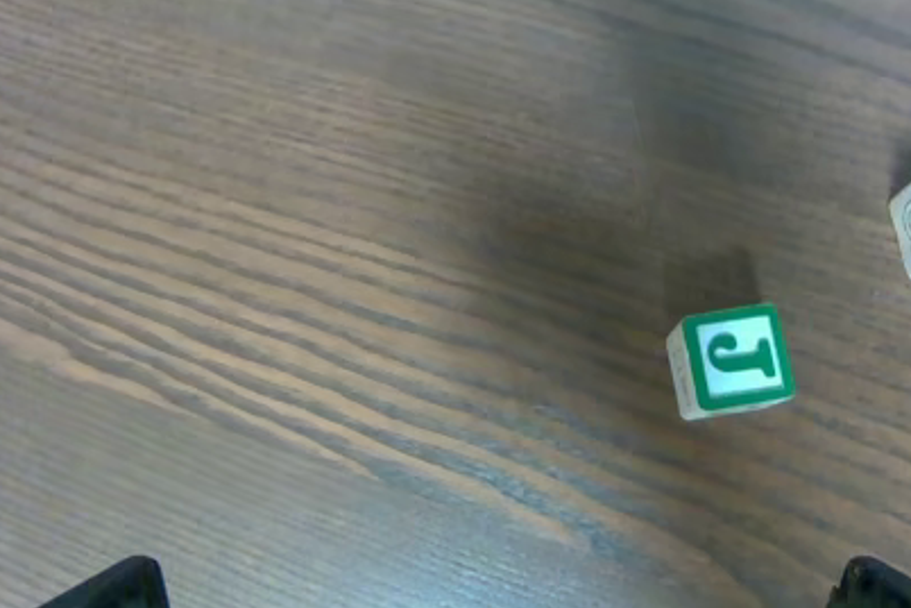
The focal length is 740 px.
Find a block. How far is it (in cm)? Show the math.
Pixel: (726, 343)
Edges: (720, 312), (739, 412)
Size in pixels = √((739 − 720)² + (412 − 312)²) = 102 px
Physical size ≈ 3.1 cm
Distance from the camera = focal length × physical size / size in pixels = 740 × 3.1 / 102 = 22.5 cm
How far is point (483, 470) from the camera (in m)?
0.255
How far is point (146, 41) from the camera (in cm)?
29.7
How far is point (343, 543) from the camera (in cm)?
25.4
